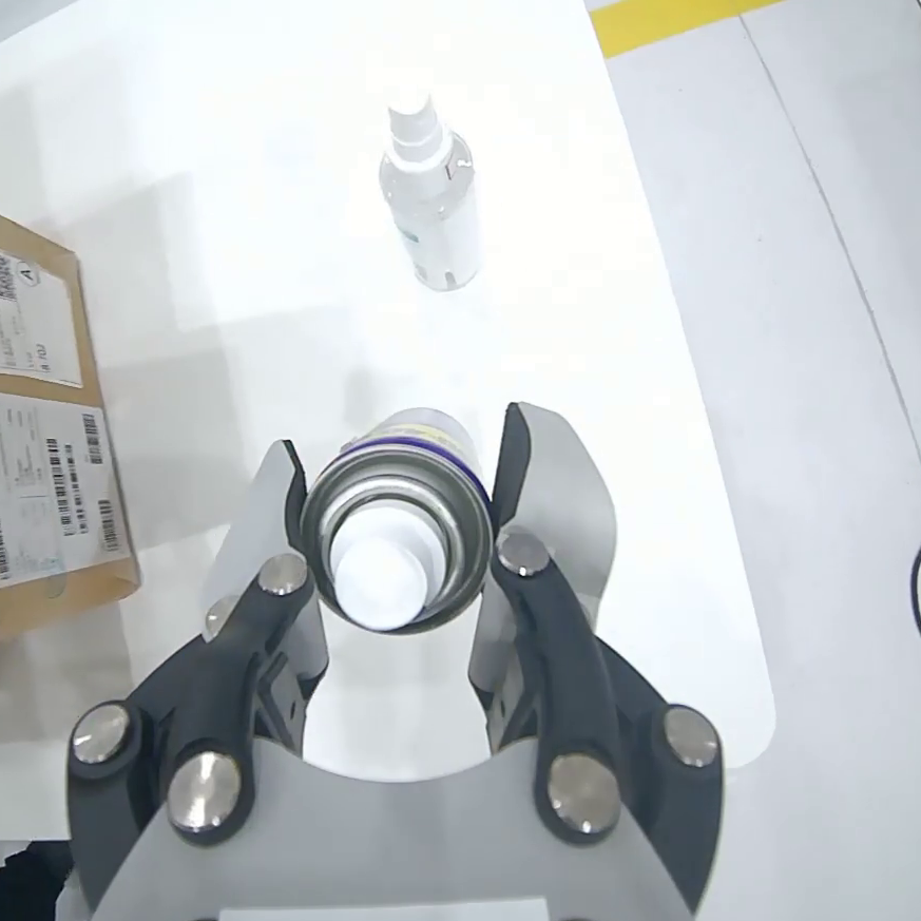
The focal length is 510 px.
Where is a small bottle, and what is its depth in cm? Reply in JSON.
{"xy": [426, 172], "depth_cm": 18.7}
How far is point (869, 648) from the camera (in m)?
0.737
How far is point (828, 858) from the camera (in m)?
0.736
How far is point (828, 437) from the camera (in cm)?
76.9
